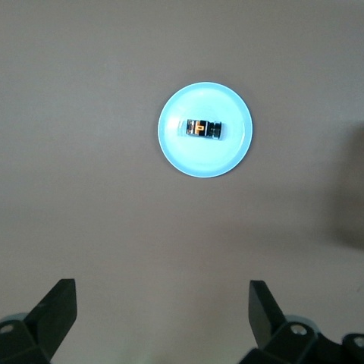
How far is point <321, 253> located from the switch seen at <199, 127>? 36.0 cm.
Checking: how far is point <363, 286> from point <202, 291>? 33.6 cm.
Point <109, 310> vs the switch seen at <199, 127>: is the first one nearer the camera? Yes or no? No.
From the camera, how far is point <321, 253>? 60.4 cm.
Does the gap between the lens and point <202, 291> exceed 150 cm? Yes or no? No.
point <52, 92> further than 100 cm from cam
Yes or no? No.
